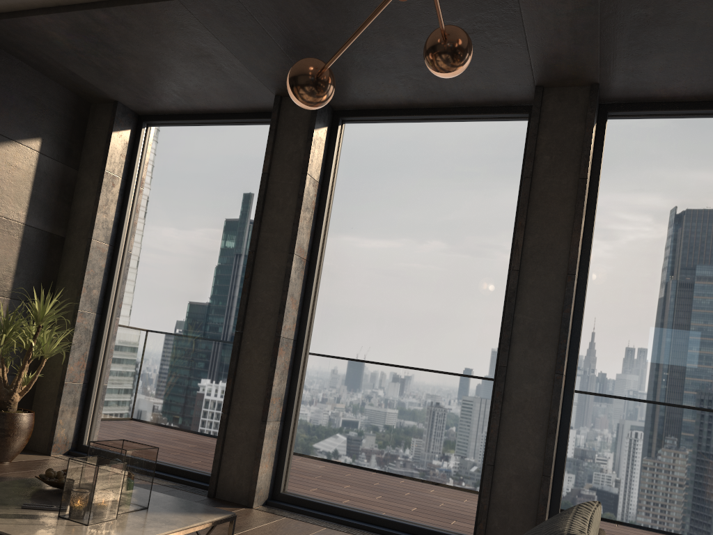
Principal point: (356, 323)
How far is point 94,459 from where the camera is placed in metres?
2.45

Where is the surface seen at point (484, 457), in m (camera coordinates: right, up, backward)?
(0.83, -0.86, -3.98)

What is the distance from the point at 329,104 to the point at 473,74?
121 cm

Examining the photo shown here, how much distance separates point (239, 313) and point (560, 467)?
2431 mm

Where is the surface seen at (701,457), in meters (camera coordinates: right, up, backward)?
(2.01, -0.78, -3.58)

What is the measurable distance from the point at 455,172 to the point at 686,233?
1.54 metres

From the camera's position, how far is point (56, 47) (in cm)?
440

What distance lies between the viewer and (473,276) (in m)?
4.21

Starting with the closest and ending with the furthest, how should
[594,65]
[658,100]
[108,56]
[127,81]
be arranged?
[594,65] < [658,100] < [108,56] < [127,81]

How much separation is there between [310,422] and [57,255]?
2.66 metres

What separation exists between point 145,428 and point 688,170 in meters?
4.36

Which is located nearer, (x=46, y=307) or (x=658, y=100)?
(x=658, y=100)

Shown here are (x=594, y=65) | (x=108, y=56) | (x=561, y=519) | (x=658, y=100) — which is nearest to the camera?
(x=561, y=519)

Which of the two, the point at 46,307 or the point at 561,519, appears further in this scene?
the point at 46,307

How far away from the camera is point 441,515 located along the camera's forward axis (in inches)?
160

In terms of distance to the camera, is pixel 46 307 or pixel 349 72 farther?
pixel 46 307

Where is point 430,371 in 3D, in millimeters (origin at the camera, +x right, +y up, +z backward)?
(510, -328, -4227)

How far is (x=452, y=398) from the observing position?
4.15 meters

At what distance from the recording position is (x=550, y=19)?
3225mm

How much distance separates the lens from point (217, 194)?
200 inches

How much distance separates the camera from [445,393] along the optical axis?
4168 mm

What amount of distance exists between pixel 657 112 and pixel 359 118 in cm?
205

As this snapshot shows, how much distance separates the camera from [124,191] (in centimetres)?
540
